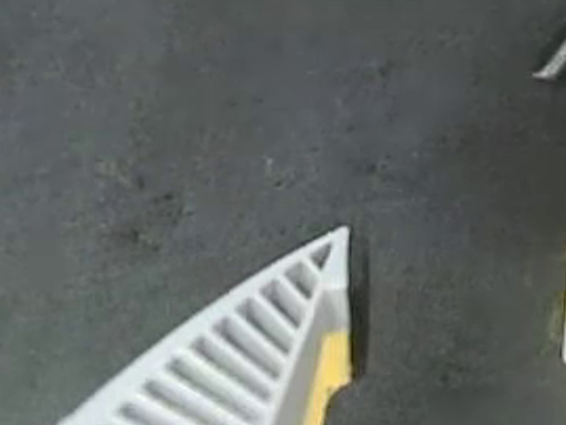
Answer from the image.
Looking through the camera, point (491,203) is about 157 mm away.
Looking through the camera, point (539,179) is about 155 mm away.
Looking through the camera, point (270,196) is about 162 mm away.
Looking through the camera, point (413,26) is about 151 mm away.
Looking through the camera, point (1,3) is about 161 mm away.
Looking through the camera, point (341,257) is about 124 mm away.
